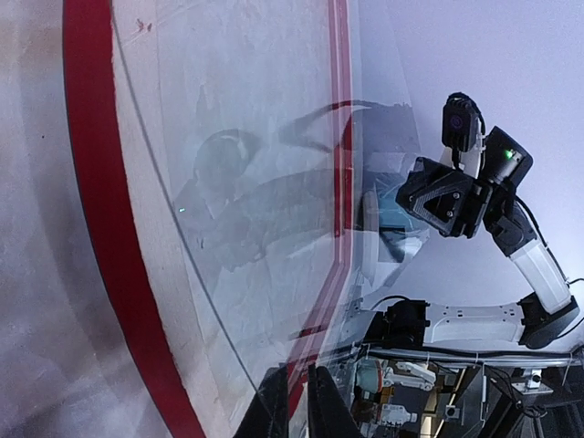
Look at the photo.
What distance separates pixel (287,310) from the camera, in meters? about 0.244 m
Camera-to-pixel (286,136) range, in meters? about 0.213 m
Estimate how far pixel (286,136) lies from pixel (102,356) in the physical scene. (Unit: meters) about 0.174 m
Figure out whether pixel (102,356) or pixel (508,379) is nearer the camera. pixel (102,356)
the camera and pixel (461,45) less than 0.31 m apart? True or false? false
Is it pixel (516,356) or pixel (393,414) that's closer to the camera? pixel (516,356)
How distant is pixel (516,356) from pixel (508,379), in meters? about 0.089 m
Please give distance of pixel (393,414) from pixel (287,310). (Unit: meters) about 0.976 m
